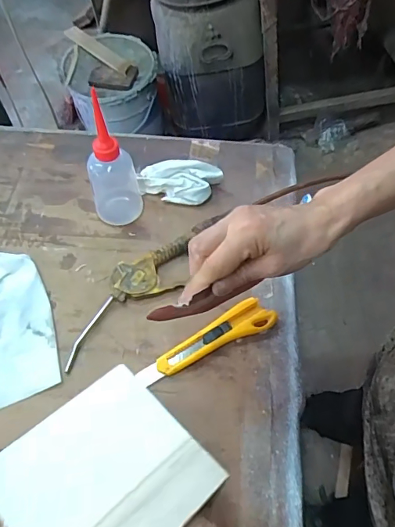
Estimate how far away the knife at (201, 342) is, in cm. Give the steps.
Edges: (135, 376), (269, 309)
Physical size across the line of sight ≈ 17.2 cm
Size in the image = √((269 − 135)² + (376 − 309)²) = 150 px
Focal length ≈ 440 px
Distance from the camera = focal length × physical size ÷ size in the image = 440 × 17.2 ÷ 150 = 50.5 cm
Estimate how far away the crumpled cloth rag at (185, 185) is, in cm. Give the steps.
Edges: (137, 174), (219, 183)
Physical size across the line of sight ≈ 11.6 cm
Size in the image = √((219 − 137)² + (183 − 174)²) = 82 px
Distance from the camera = focal length × physical size ÷ size in the image = 440 × 11.6 ÷ 82 = 62.2 cm
